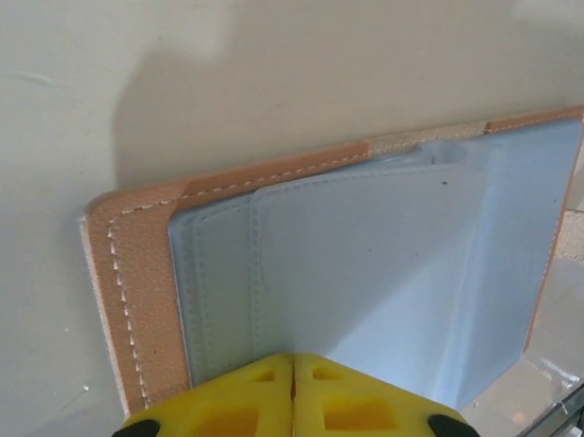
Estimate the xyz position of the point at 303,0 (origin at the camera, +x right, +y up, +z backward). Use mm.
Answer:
(2, 39, -74)

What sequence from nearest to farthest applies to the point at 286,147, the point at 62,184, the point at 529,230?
the point at 62,184
the point at 286,147
the point at 529,230

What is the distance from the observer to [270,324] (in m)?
0.09

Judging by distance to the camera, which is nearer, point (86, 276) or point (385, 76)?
point (86, 276)

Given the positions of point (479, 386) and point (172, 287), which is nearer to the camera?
point (172, 287)

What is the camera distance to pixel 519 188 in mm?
130

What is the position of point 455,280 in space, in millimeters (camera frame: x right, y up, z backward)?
(50, -19, -127)

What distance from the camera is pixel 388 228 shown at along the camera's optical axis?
0.10 meters

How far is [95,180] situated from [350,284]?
0.06 meters

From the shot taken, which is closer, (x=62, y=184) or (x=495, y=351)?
(x=62, y=184)

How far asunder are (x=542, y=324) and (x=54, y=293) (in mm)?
209

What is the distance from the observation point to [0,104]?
5.4 cm

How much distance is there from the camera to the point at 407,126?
3.95 inches

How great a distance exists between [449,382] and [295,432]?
4.03 inches

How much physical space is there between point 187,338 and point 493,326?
0.12 m

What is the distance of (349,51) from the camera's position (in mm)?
84

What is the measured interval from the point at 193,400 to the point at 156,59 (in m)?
0.06

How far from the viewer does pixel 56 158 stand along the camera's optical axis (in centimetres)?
6.0

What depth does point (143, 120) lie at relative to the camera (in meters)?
0.07

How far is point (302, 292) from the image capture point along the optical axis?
0.09 meters

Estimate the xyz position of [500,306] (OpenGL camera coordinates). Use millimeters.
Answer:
(75, -32, -150)

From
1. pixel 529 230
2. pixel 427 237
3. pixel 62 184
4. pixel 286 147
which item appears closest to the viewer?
pixel 62 184

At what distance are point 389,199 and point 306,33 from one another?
42 mm
